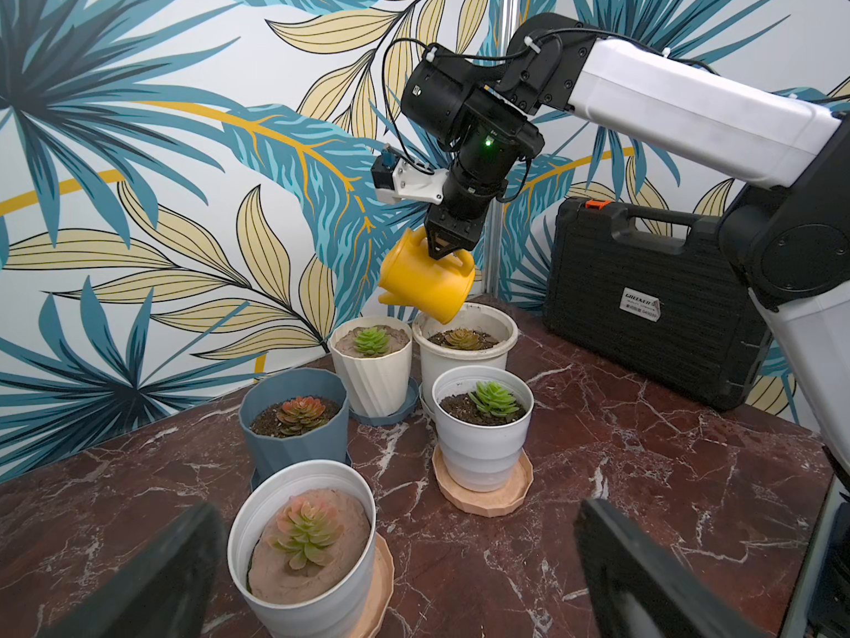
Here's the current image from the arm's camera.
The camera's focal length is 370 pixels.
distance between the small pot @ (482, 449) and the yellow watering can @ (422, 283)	21.8 centimetres
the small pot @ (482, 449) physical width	11.1 centimetres
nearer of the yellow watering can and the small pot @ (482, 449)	the small pot
